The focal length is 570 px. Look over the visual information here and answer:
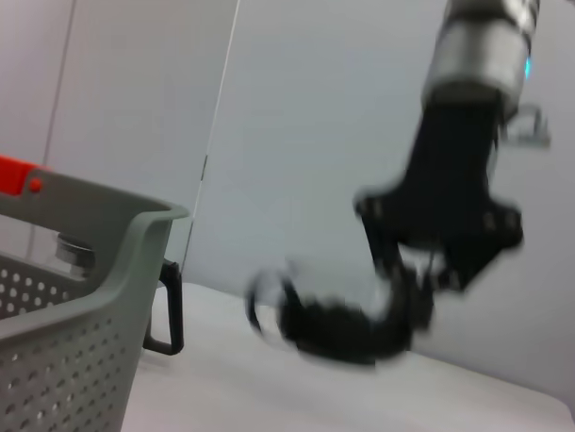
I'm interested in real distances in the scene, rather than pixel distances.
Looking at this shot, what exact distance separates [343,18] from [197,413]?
0.618m

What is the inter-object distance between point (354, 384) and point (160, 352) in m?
0.224

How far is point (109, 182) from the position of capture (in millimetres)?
690

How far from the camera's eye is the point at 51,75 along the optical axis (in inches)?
22.16

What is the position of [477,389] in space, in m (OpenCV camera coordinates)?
(0.241, 0.220, 0.739)

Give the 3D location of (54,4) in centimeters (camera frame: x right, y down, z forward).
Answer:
(-22.1, -20.1, 54.8)

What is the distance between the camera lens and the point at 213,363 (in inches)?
24.18

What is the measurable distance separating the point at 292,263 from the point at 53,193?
559 millimetres

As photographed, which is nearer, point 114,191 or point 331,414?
point 114,191

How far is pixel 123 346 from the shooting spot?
0.292m

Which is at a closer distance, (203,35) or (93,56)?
(93,56)

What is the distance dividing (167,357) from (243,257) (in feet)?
1.100

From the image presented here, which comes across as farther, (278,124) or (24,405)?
(278,124)

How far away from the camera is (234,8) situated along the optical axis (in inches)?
35.81

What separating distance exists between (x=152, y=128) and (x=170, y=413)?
0.402 metres

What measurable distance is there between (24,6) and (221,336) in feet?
1.369

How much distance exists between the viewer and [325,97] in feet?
2.879

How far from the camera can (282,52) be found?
35.24 inches

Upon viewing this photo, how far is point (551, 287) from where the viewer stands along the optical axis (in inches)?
31.37

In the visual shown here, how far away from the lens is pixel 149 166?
771 mm

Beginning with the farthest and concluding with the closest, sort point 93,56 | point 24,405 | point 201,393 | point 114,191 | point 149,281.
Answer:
point 93,56, point 201,393, point 114,191, point 149,281, point 24,405

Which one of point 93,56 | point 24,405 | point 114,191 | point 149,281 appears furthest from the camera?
point 93,56

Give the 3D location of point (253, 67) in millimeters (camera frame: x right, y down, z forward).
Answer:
(-54, -235, 909)
